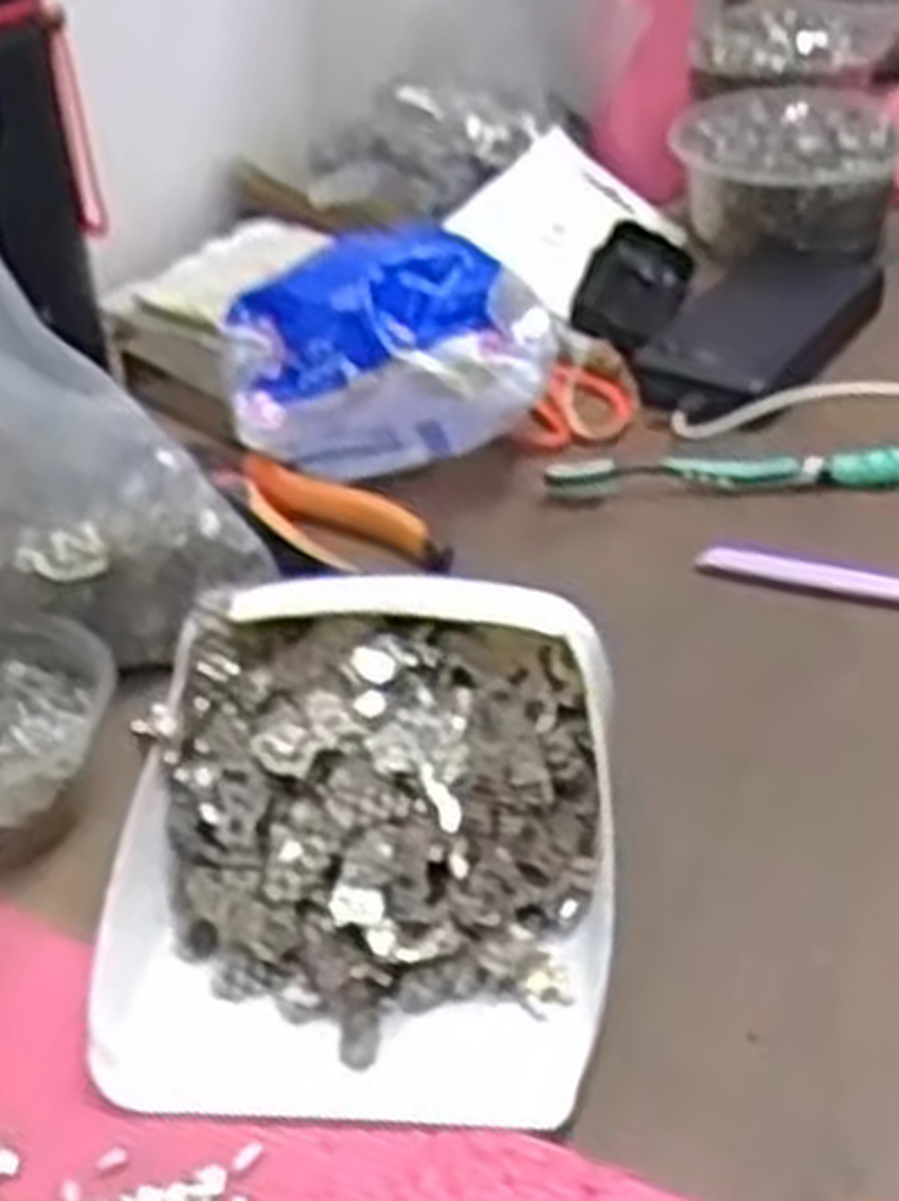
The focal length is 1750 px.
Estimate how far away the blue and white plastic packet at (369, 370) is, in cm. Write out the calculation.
Endpoints: (224, 353), (559, 353)
Actual size ≈ 14.9 cm
Size in the image = 559 - 224 = 335 px
Distance = focal length × actual size / size in the image = 1750 × 14.9 / 335 = 77.8 cm
